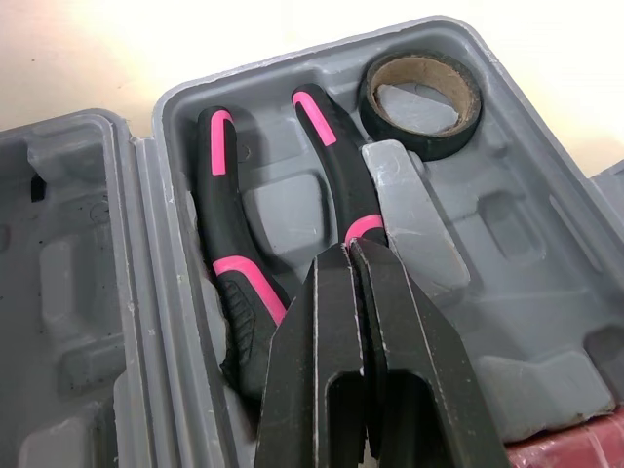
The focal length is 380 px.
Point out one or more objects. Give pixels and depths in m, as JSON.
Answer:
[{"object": "black tape roll", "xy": [419, 92], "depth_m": 0.130}, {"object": "pliers", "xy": [239, 268], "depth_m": 0.096}]

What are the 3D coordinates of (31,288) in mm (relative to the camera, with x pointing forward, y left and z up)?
(109, 82, -16)

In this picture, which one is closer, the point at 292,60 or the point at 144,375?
the point at 144,375

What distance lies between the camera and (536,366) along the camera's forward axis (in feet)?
0.28

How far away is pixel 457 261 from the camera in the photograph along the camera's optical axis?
9.7cm

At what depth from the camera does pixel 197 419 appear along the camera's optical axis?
0.08 metres

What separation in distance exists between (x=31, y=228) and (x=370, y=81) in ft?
0.38

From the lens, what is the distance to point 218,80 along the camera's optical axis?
0.12 meters

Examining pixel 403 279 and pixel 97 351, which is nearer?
pixel 403 279

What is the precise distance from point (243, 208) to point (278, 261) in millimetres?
19

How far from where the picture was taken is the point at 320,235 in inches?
4.38

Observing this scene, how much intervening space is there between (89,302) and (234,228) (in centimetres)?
4.7

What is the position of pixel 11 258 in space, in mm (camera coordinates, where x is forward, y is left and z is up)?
(113, 91, -7)

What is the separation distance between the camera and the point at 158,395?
0.273ft

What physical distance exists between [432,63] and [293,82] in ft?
0.15

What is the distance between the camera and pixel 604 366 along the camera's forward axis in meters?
0.09

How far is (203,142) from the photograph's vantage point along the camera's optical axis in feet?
0.38
